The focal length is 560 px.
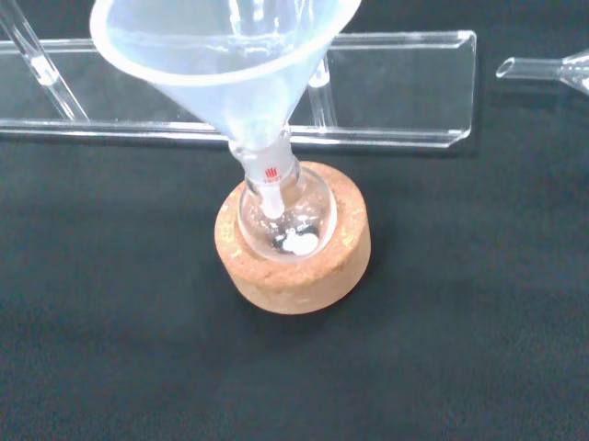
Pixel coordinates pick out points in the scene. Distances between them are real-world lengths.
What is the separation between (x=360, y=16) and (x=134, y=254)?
24.2cm

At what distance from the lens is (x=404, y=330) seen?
10.66 inches

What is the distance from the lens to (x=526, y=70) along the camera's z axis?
34.2 centimetres

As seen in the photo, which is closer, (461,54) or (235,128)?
(235,128)

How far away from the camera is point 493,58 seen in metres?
0.37

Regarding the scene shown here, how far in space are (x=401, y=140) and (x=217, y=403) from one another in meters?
0.18

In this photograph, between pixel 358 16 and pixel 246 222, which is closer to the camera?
pixel 246 222

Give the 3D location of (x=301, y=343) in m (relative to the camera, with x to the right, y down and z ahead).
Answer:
(0.002, 0.060, 0.276)

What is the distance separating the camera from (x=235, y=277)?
11.09 inches

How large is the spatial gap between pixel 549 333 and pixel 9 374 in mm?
267

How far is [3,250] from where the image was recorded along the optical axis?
346mm

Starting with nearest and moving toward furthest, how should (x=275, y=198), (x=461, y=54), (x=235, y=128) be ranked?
(x=235, y=128) → (x=275, y=198) → (x=461, y=54)

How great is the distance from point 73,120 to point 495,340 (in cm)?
31.7

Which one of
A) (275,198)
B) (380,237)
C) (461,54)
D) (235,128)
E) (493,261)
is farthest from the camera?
(461,54)

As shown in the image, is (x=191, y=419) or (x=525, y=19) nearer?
(x=191, y=419)

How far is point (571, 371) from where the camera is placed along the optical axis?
246 mm

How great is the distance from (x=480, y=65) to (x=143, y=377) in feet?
0.91

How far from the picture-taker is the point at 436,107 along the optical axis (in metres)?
0.35

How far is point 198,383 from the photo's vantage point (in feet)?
0.90

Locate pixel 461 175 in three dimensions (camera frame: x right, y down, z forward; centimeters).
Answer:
(9.3, -2.6, 31.9)

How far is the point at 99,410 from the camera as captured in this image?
27.4 centimetres

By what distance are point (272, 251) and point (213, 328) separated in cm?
5.4

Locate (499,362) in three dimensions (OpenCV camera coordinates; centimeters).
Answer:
(9.1, 6.3, 25.4)
